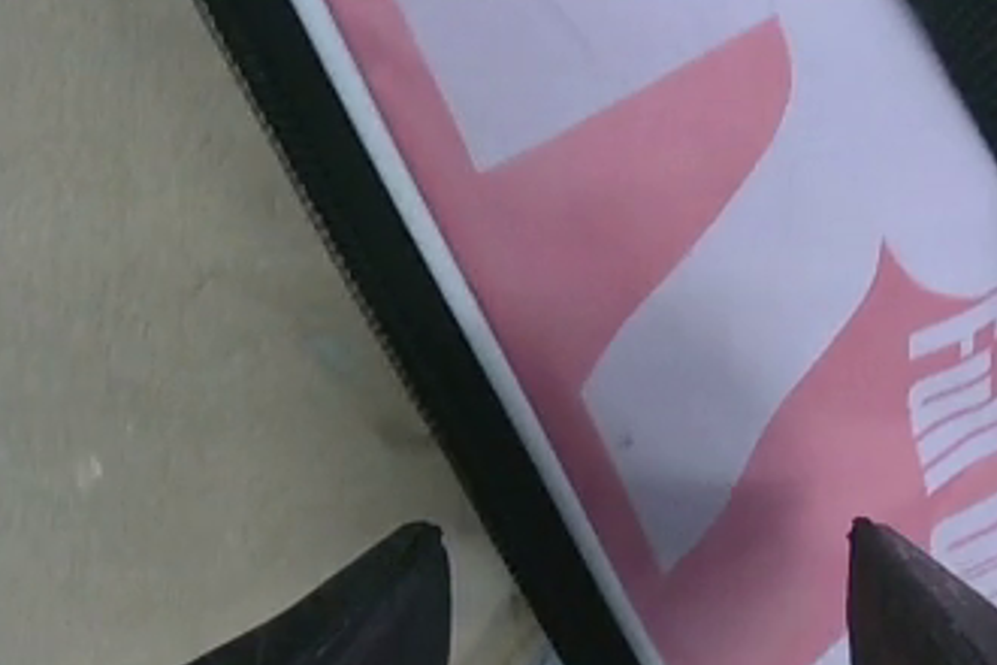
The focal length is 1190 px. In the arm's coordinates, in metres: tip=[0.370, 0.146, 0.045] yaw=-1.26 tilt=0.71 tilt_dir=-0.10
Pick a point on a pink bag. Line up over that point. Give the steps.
Pink bag: at (651, 179)
Where the gripper would land: (639, 543)
Error right in the picture ≈ 0.001 m
Error up in the picture ≈ 0.046 m
Picture right, in the arm's axes = (cos(yaw), sin(yaw)) = (cos(-1.26), sin(-1.26)) = (0.306, -0.952)
Picture up, in the arm's axes = (-sin(yaw), cos(yaw)) = (0.952, 0.306)
Move = error right × picture right + error up × picture up = 0.001 × (0.306, -0.952) + 0.046 × (0.952, 0.306) = (0.044, 0.013) m
Target = tip + move = (0.370, 0.146) + (0.044, 0.013) = (0.414, 0.159) m
Length of the move = √(0.044² + 0.013²) = 0.046 m
Lined up to begin with (within 0.02 m)? 0.046 ≥ 0.02, so no
